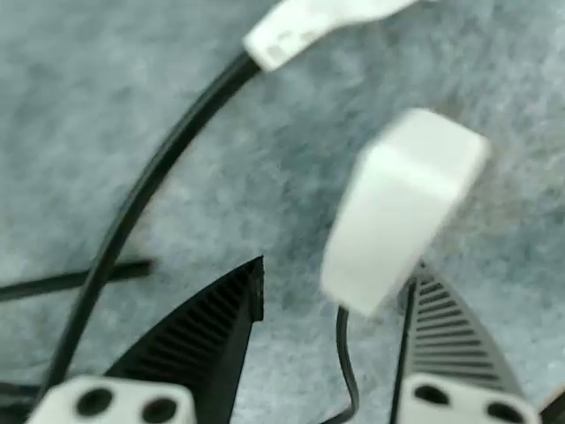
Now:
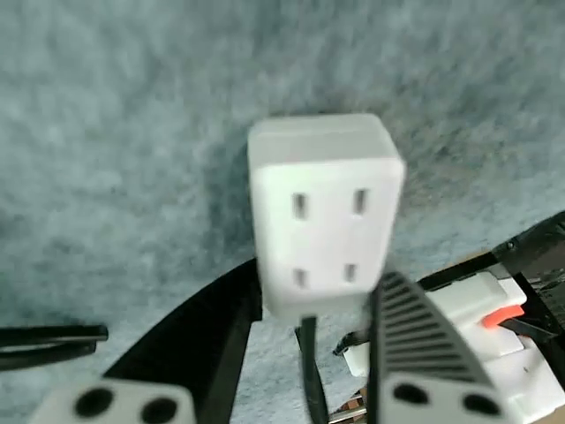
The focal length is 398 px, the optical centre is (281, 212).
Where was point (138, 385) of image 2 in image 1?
on the gripper
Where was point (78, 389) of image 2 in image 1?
on the gripper
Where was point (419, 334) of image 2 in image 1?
on the gripper
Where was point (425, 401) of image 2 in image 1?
on the gripper
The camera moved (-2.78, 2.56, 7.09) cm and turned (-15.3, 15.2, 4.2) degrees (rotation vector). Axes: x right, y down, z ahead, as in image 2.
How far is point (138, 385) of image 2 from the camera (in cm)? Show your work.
Same point in image 1: it moves with the camera, so can't triangulate
Estimated depth ≈ 7.5 cm
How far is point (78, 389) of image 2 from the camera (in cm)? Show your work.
Same point in image 1: it moves with the camera, so can't triangulate
Estimated depth ≈ 7.3 cm
